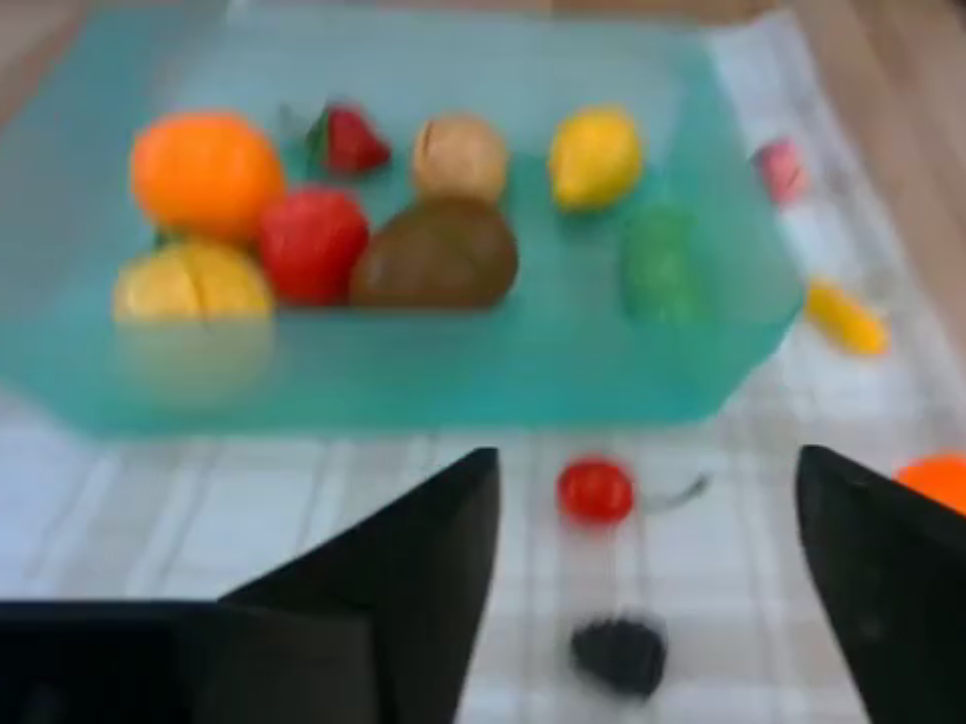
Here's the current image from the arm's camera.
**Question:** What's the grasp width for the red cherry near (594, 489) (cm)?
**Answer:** I'd say 2.4cm.

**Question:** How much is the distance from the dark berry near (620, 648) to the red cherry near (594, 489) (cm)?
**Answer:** Looks like 4.8cm.

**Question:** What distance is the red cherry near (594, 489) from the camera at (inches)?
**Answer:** Around 8.2in.

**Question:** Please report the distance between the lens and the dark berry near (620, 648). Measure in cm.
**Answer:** Estimated at 18.2cm.

